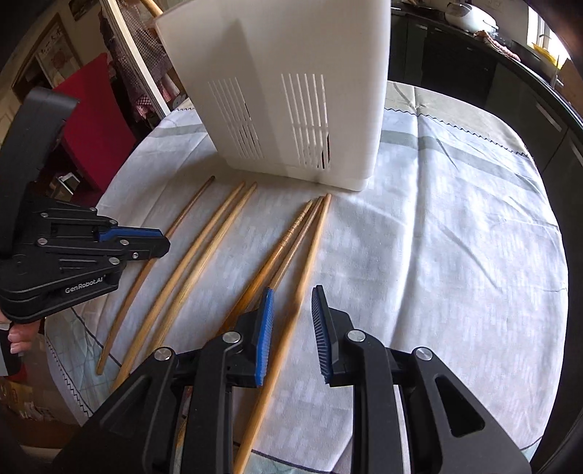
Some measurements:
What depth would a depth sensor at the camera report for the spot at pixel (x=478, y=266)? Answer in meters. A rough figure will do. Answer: The camera is 0.12 m from the spot at pixel (x=478, y=266).
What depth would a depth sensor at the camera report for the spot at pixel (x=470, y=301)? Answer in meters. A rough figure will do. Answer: The camera is 0.11 m from the spot at pixel (x=470, y=301).
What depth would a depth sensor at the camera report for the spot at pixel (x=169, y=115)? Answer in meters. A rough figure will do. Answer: The camera is 0.31 m from the spot at pixel (x=169, y=115).
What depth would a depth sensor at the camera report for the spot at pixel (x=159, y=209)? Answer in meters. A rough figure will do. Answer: The camera is 0.20 m from the spot at pixel (x=159, y=209).
